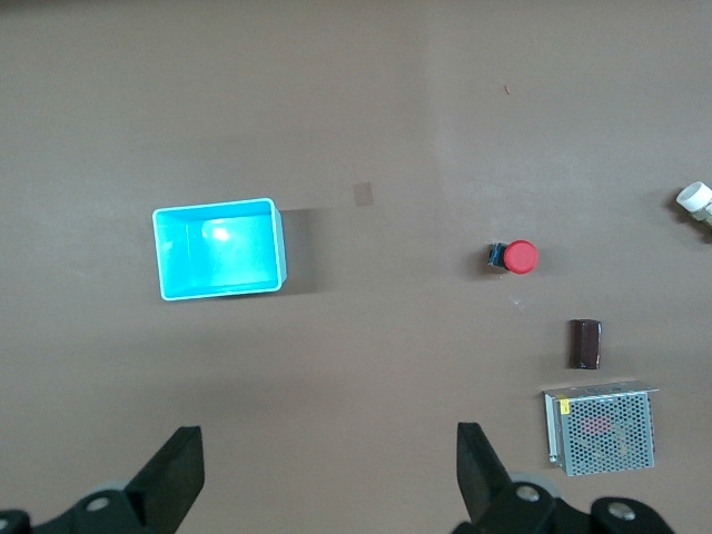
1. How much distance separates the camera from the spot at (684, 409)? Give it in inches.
approximately 22.2 in
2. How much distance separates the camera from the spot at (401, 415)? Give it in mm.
approximately 575 mm
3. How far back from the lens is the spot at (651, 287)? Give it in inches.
approximately 22.0 in
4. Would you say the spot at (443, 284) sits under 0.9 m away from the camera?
yes
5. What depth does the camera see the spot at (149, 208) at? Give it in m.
approximately 0.572 m
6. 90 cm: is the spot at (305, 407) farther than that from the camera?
no
